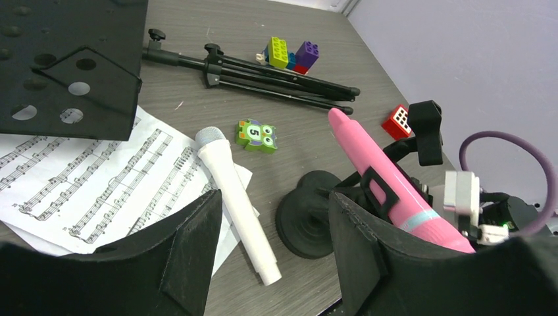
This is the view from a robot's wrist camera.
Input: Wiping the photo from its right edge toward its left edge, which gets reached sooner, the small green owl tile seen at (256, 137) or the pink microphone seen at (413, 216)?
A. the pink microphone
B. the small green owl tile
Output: A
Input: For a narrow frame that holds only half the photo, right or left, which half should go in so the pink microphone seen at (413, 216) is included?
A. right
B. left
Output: A
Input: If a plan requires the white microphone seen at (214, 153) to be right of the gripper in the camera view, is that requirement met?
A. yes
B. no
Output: B
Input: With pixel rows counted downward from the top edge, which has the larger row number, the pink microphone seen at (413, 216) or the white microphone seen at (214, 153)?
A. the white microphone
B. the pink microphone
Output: B
